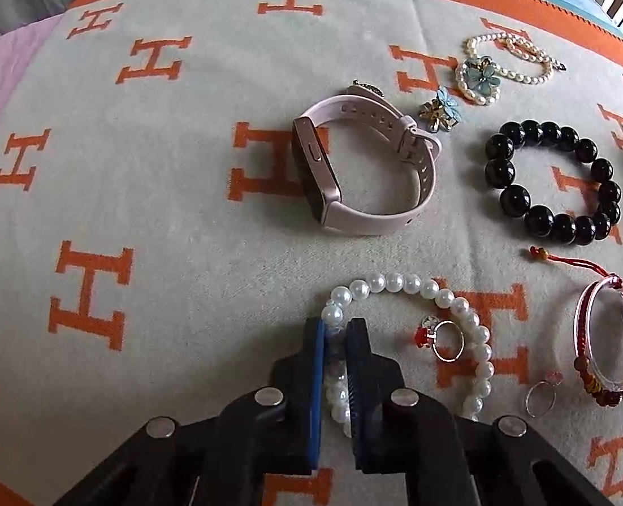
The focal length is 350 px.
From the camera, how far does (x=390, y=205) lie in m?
0.147

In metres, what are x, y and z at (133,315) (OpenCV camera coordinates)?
(-0.074, 0.026, 0.130)

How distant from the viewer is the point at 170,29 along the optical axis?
19.1 cm

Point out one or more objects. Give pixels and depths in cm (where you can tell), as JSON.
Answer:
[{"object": "black bead bracelet", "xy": [551, 181]}, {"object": "H-pattern blanket", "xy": [160, 198], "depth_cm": 14.7}, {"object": "pink smartwatch", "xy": [359, 165], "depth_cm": 15.4}, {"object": "white pearl bracelet", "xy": [449, 302]}, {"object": "blue flower brooch", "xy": [439, 113], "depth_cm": 15.6}]

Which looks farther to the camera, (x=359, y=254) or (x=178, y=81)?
(x=178, y=81)

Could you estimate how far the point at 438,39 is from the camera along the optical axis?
191 millimetres

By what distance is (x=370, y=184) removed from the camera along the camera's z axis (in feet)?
0.494

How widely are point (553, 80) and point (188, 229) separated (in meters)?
0.261

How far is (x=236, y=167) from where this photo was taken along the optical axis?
15.3 cm

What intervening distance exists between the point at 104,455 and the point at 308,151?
0.153 meters

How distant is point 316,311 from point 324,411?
0.039 meters

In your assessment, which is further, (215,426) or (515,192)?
(515,192)

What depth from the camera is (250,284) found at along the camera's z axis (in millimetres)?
135

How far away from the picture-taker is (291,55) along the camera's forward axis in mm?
179

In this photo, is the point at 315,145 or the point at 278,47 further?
the point at 278,47

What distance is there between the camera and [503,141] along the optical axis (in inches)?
5.77

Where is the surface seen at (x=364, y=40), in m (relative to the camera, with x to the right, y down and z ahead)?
(0.032, -0.131, 0.185)

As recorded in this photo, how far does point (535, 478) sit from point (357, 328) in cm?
7.5
